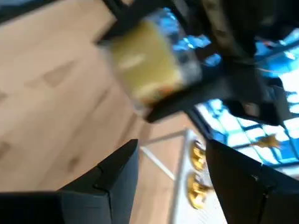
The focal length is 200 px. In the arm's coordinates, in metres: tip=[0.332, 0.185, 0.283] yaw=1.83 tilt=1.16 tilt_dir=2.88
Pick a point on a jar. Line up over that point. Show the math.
Jar: at (147, 62)
Going straight down, the gripper lands at: (1, 202)
Gap right in the picture ≈ -0.026 m, ignoring height (the point only appears right of the landing spot because of the viewpoint)
Gap up in the picture ≈ 0.041 m
Picture right, in the arm's axes = (cos(yaw), sin(yaw)) = (cos(1.83), sin(1.83)) = (-0.256, 0.967)
Picture up, in the arm's axes = (-sin(yaw), cos(yaw)) = (-0.967, -0.256)
Move = gap right * picture right + gap up * picture up = -0.026 * (-0.256, 0.967) + 0.041 * (-0.967, -0.256) = (-0.033, -0.036) m
Goal = tip + move = (0.332, 0.185) + (-0.033, -0.036) = (0.299, 0.149) m
Distance to move = sqrt((-0.033)^2 + (-0.036)^2) = 0.049 m
Already lined up (within 0.02 m)? 0.049 >= 0.02, so no
